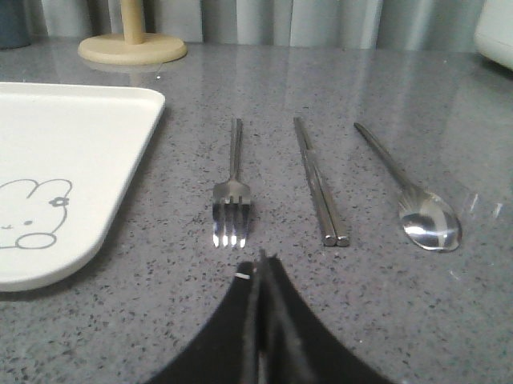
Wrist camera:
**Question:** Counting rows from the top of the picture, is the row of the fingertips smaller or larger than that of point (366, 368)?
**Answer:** smaller

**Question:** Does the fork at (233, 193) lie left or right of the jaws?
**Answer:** left

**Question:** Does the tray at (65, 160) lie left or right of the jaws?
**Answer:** left

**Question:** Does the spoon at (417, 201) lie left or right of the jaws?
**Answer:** right

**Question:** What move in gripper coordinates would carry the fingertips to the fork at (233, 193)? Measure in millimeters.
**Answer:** left by 17 millimeters / down by 21 millimeters / forward by 129 millimeters

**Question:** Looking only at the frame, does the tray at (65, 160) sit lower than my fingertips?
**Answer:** nope

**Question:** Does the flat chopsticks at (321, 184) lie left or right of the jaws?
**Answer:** right

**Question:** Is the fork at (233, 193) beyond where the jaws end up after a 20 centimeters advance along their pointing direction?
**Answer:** nope

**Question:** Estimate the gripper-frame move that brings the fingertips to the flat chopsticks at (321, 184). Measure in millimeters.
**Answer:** right by 42 millimeters / down by 26 millimeters / forward by 158 millimeters

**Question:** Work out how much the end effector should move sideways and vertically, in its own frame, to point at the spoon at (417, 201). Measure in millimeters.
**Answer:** right by 105 millimeters / down by 34 millimeters

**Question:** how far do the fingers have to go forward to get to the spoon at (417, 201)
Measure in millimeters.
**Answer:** 147 millimeters

